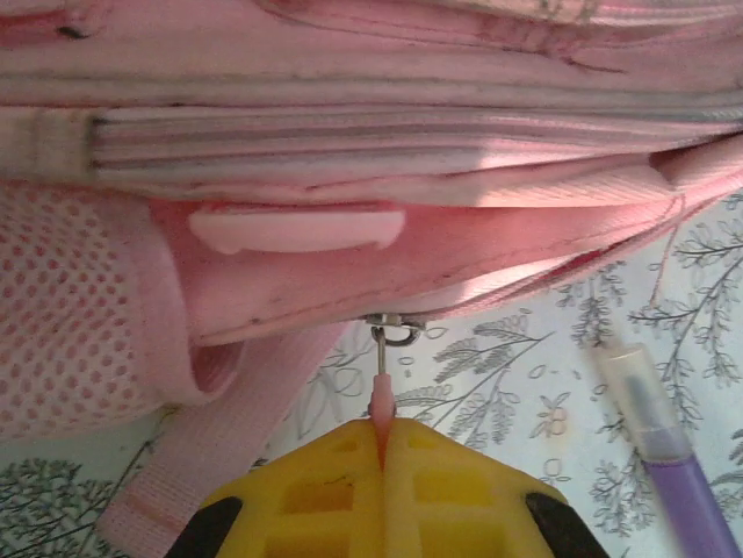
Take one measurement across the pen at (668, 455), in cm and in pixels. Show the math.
True size ≈ 1.5 cm
Edge pixels: (644, 467), (690, 445)
Size in the image = √((690 - 644)² + (467 - 445)²) = 51 px
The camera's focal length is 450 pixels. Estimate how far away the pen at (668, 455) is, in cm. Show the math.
Depth = focal length · true size / size in the image = 450 · 1.5 / 51 = 13.2 cm
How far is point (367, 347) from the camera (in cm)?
14.1
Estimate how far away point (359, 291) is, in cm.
8.8
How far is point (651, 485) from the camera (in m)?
0.149
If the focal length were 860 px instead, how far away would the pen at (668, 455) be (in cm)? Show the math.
Depth = focal length · true size / size in the image = 860 · 1.5 / 51 = 25.3 cm
